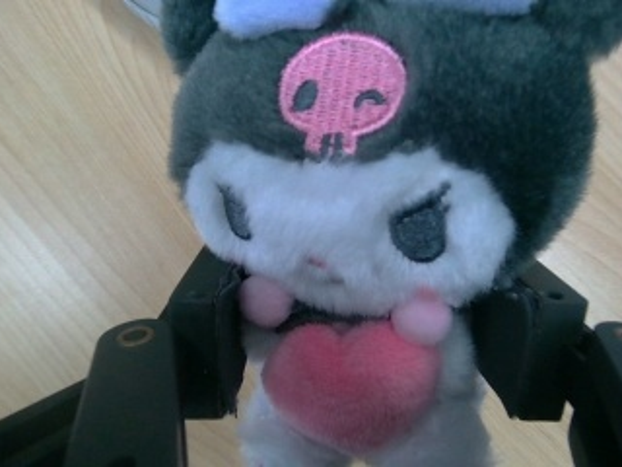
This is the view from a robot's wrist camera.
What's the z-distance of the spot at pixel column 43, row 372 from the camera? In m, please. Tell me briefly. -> The spot at pixel column 43, row 372 sits about 0.256 m away.
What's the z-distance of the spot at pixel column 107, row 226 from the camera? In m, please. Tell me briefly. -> The spot at pixel column 107, row 226 sits about 0.254 m away.
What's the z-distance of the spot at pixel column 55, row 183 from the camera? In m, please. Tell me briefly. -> The spot at pixel column 55, row 183 sits about 0.256 m away.
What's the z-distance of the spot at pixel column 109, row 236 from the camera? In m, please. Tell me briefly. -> The spot at pixel column 109, row 236 sits about 0.254 m away.
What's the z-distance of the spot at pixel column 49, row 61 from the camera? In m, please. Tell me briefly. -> The spot at pixel column 49, row 61 sits about 0.257 m away.
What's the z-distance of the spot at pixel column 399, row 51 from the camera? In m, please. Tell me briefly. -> The spot at pixel column 399, row 51 sits about 0.060 m away.
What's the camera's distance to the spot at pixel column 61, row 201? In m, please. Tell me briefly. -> The spot at pixel column 61, row 201 sits about 0.256 m away.
